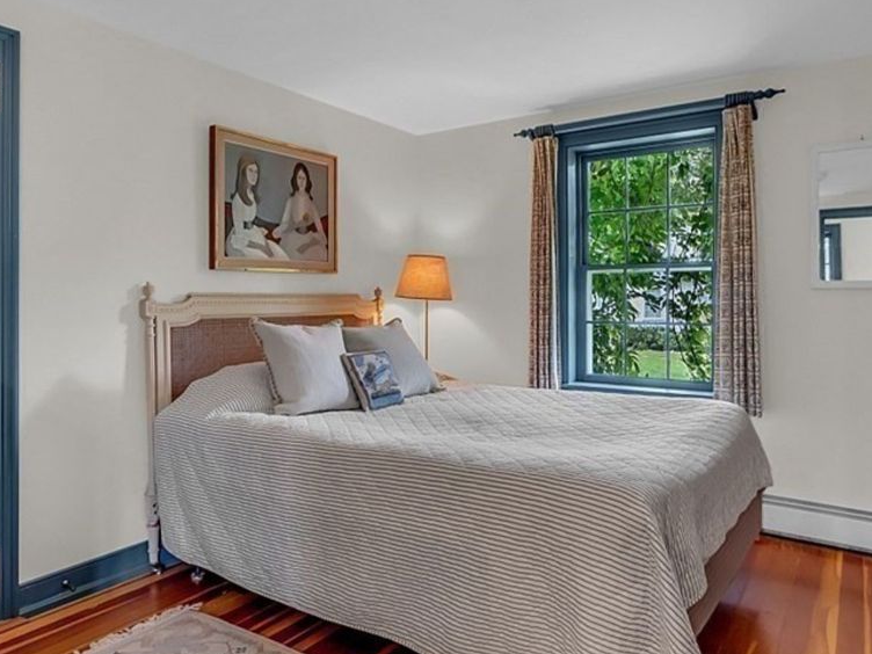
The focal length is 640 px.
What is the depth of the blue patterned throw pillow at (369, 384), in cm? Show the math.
Opposite edges: (362, 351), (384, 408)
Physical size: about 28.9 cm
Apparent size = sqrt((384 - 362)^2 + (408 - 351)^2) = 61 px
Depth = focal length * physical size / apparent size = 640 * 28.9 / 61 = 303.2 cm
